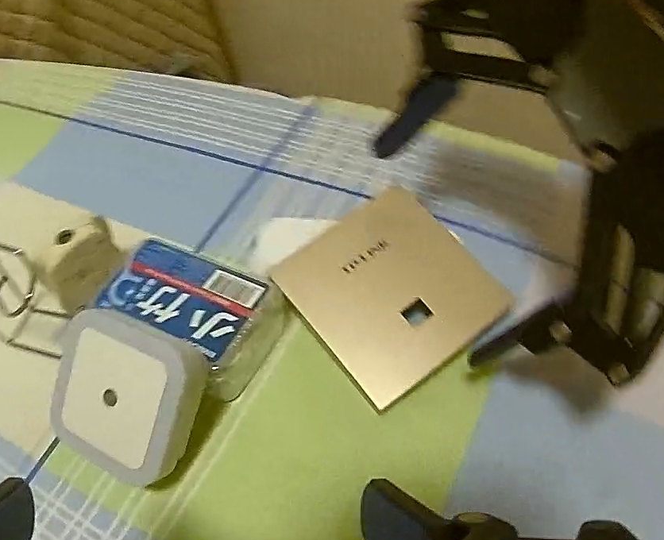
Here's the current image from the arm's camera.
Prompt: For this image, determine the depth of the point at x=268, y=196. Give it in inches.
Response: Along the camera's viewing axis, the point at x=268, y=196 is 14.0 in out.

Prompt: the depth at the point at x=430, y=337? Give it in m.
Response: The distance from the camera to the point at x=430, y=337 is 0.267 m.

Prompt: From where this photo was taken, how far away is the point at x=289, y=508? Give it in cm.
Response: The z-distance from the camera to the point at x=289, y=508 is 23.3 cm.

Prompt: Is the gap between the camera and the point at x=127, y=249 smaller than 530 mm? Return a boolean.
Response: True

